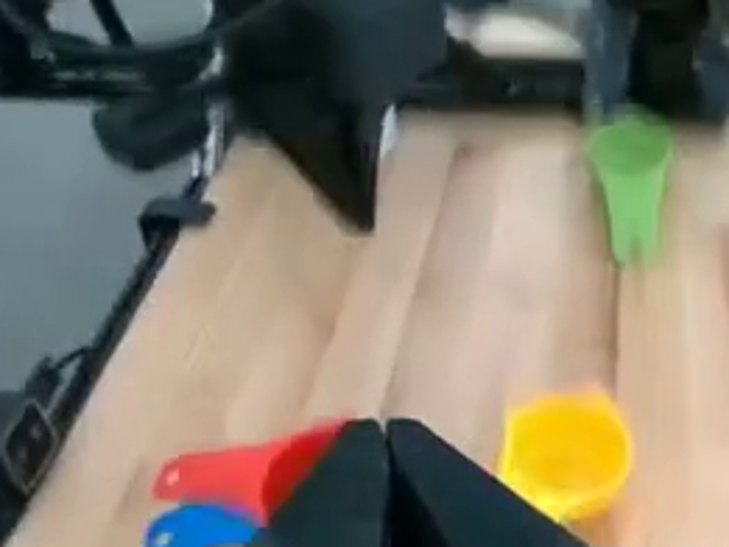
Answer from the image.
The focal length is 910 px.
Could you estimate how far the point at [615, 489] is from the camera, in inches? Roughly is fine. 19 in
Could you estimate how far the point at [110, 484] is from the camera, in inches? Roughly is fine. 21 in
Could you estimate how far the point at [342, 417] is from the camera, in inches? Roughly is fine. 22 in
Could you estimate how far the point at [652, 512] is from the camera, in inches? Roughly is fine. 20 in
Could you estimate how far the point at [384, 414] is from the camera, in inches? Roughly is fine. 22 in
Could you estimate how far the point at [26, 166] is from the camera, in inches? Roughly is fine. 94 in
